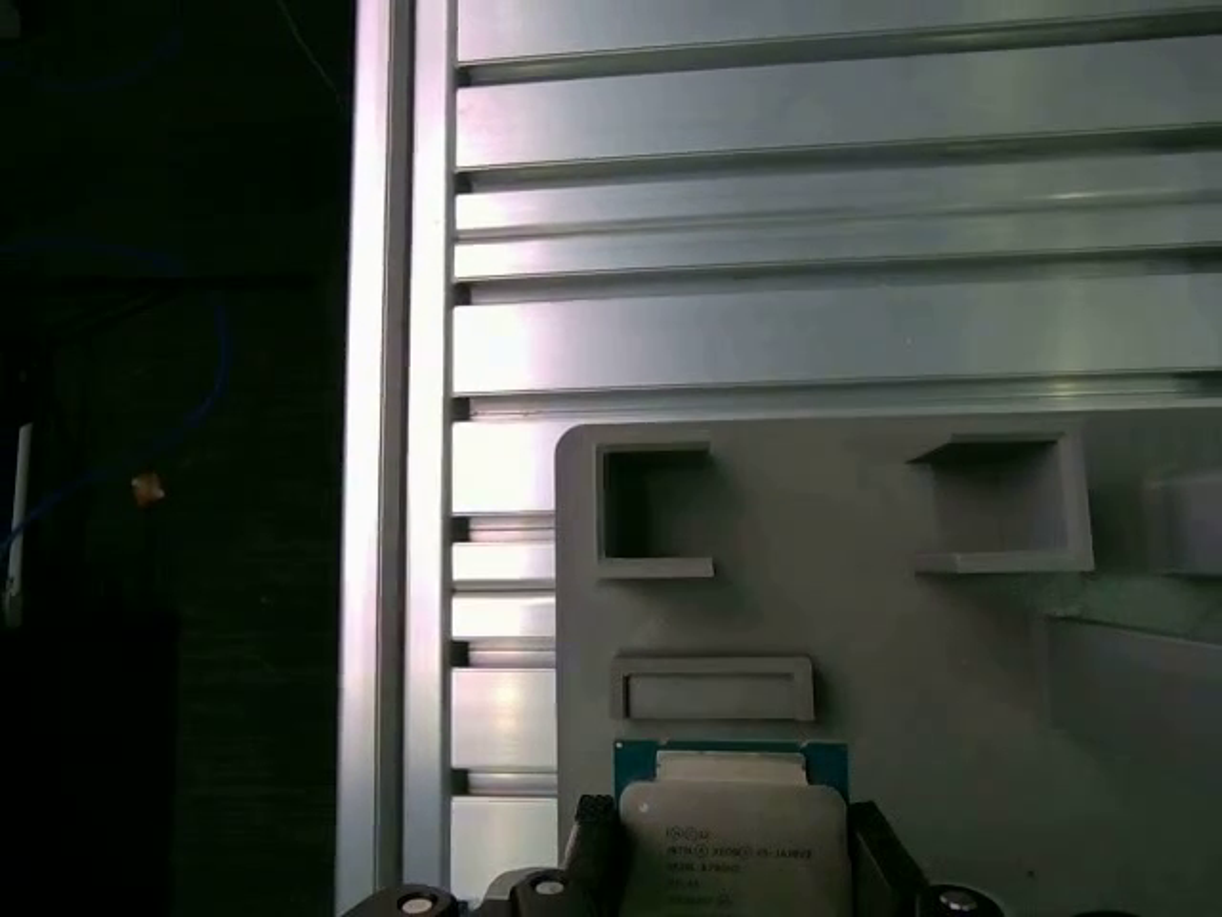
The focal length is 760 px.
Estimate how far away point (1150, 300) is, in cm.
23.2
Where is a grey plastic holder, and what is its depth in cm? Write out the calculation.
Position in the image: (652, 686)
Edge pixels: (611, 689), (812, 689)
Size in pixels = 812 - 611 = 201 px
Physical size: about 5.6 cm
Distance = focal length * physical size / size in pixels = 760 * 5.6 / 201 = 21.2 cm
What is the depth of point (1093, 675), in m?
0.19
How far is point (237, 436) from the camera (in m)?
1.13
